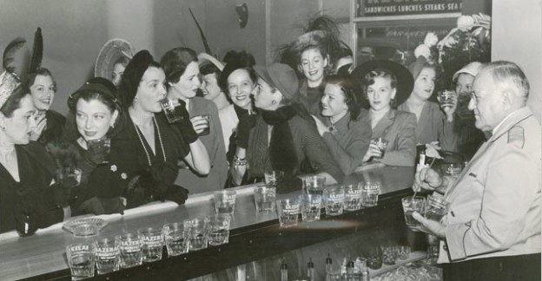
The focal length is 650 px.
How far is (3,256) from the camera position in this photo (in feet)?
8.28

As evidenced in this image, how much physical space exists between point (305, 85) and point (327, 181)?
2.41 ft

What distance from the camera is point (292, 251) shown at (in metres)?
3.54

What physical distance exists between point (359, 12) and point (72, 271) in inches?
118

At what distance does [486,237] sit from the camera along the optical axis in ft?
9.14

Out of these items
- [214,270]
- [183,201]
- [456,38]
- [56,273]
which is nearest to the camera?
[56,273]

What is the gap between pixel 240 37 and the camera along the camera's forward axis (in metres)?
4.11

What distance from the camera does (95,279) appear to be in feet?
8.10

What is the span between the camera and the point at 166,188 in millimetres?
3439

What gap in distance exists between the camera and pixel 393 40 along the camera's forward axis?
4.66 meters

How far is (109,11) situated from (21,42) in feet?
1.91

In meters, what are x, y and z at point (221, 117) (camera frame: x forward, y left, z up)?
(3.93, 0.30, 0.14)

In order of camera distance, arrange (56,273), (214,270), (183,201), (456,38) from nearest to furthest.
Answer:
1. (56,273)
2. (214,270)
3. (183,201)
4. (456,38)

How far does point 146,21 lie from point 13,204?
1.30m

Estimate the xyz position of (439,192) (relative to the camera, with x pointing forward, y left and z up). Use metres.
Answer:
(3.82, -0.99, -0.31)

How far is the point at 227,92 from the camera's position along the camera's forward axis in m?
3.97

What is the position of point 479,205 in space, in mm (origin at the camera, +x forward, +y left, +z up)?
(3000, -970, -304)

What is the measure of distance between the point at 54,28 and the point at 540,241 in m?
2.60

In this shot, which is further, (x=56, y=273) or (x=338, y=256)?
(x=338, y=256)

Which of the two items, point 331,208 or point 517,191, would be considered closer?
point 517,191

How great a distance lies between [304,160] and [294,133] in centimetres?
19

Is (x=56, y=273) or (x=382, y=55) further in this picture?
(x=382, y=55)

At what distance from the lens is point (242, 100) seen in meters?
4.04
